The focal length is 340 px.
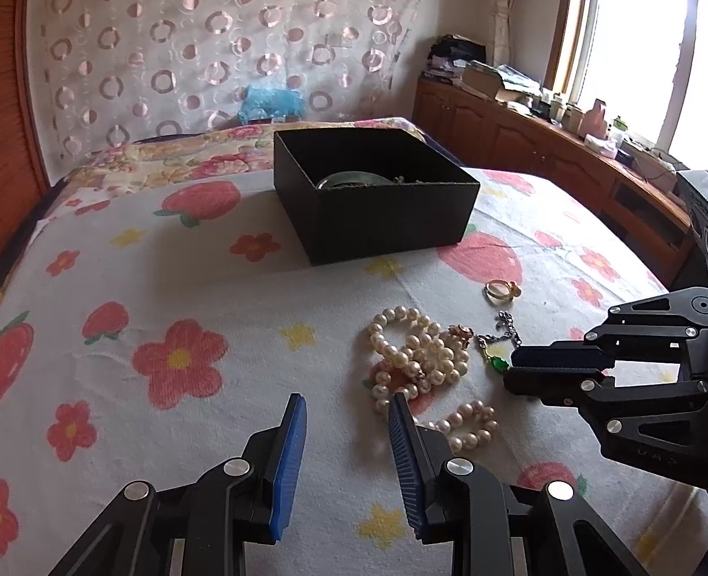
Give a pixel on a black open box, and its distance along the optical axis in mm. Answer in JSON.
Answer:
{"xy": [376, 193], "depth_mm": 203}

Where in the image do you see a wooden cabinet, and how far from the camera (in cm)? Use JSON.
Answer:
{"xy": [541, 131], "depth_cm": 125.9}

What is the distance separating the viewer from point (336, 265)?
0.229 m

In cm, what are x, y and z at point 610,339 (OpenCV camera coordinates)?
(13.9, 2.4, 14.2)

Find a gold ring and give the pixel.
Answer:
(503, 291)

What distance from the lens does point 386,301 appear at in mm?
208

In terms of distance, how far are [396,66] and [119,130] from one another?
69.27 inches

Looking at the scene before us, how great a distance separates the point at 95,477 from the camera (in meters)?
0.103

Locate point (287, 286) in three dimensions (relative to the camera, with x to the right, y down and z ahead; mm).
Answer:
(-42, -1, 209)

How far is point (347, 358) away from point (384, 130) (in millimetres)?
231

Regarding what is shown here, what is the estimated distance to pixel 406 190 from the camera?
8.28 inches

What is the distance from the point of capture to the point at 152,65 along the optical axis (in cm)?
133.8

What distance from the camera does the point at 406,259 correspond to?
24.2cm

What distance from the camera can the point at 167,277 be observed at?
0.204m

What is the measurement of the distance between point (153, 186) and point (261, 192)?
831 millimetres

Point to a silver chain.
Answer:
(500, 364)

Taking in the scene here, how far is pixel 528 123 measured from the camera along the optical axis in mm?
1315

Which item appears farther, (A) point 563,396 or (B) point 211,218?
(B) point 211,218

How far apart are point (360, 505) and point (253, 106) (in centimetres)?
209.4

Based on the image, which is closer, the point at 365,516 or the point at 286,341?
the point at 365,516

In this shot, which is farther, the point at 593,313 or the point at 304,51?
the point at 304,51
